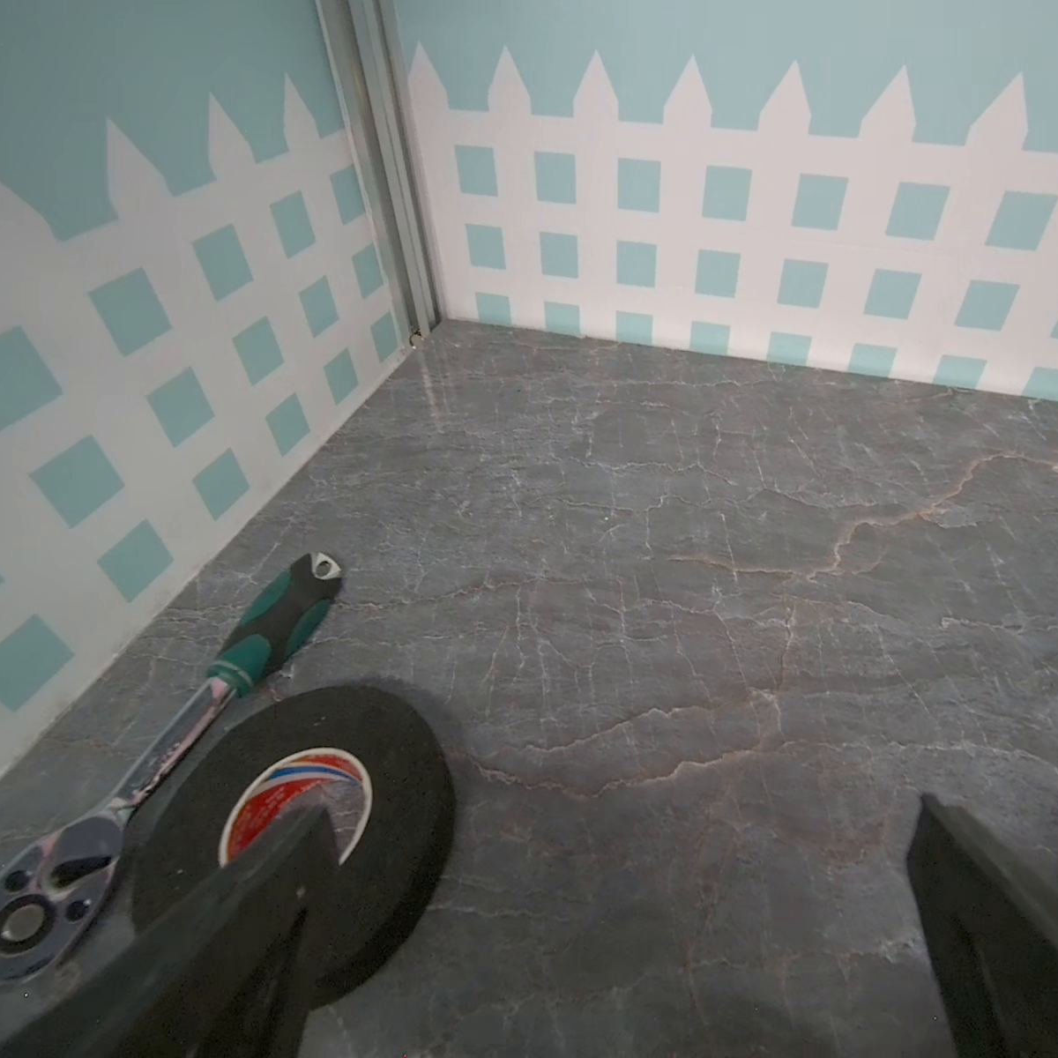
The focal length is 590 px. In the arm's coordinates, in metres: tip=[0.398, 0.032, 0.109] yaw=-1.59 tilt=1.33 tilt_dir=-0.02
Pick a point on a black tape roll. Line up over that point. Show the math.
Black tape roll: pixel (361, 721)
Going straight down, the gripper lands at: (612, 1015)
Error right in the image ≈ -0.086 m
Error up in the image ≈ 0.072 m
Image right, in the arm's axes = (cos(yaw), sin(yaw)) = (cos(-1.59), sin(-1.59)) = (-0.019, -1.000)
Image up, in the arm's axes = (-sin(yaw), cos(yaw)) = (1.000, -0.019)
Move = error right × image right + error up × image up = -0.086 × (-0.019, -1.000) + 0.072 × (1.000, -0.019) = (0.074, 0.085) m
New position = tip + move = (0.398, 0.032) + (0.074, 0.085) = (0.472, 0.117) m
Distance to move = √(0.074² + 0.085²) = 0.113 m
Lined up already (within 0.02 m)? 0.113 ≥ 0.02, so no
